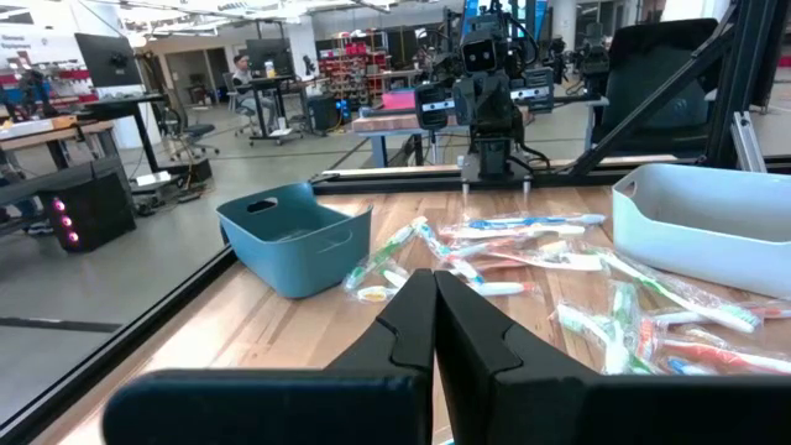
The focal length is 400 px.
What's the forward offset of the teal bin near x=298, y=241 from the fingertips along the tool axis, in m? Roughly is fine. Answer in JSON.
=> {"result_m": 0.29}
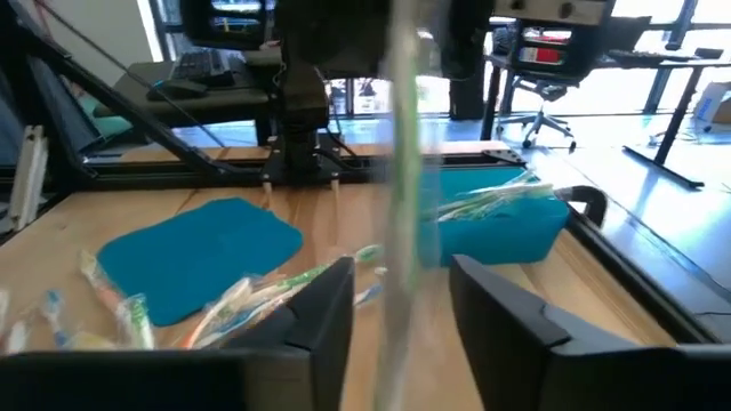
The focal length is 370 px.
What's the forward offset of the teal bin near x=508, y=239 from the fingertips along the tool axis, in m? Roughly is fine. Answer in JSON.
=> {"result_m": 0.27}
